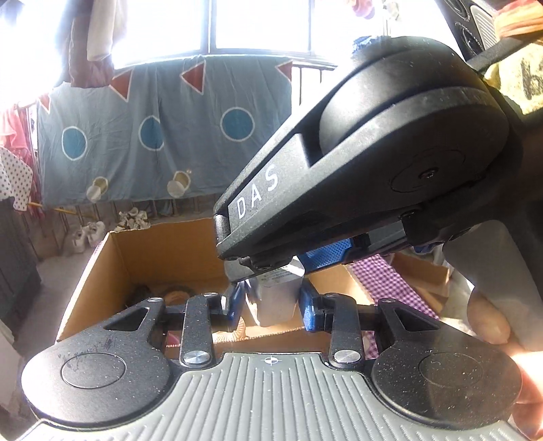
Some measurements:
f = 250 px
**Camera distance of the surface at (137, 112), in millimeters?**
1214mm

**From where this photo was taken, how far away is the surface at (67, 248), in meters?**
1.225m

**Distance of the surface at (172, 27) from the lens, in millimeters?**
1212mm

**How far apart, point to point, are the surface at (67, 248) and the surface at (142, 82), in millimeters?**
1107mm

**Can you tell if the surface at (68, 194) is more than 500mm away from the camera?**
Yep

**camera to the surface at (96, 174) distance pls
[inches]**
50.1in

